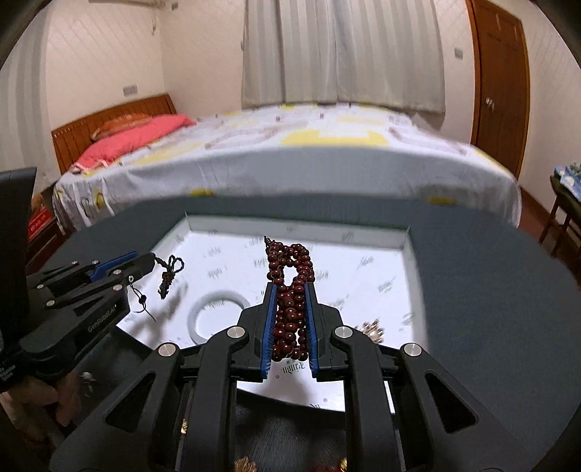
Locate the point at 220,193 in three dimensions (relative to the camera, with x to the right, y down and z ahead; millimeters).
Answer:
(-168, -99, 516)

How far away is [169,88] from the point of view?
5.418 ft

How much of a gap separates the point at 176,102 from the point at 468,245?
8.020 feet

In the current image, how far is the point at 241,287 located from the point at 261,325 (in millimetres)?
163

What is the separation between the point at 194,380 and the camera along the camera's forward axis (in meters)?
0.062

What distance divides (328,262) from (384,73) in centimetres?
170.5

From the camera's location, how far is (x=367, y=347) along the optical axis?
0.069m

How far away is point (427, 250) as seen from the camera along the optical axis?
27.2 cm

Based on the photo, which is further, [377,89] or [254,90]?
[254,90]

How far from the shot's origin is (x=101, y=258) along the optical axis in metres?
0.313

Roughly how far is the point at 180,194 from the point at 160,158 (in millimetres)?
192

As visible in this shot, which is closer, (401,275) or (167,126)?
(401,275)

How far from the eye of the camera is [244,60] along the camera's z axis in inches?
55.48

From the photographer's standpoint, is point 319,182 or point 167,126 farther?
point 167,126

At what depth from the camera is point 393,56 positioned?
1137 mm

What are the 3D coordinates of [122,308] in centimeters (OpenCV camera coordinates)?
(-10.1, 4.5, 10.2)

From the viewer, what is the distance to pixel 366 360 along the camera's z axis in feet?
0.204

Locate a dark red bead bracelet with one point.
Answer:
[289,291]
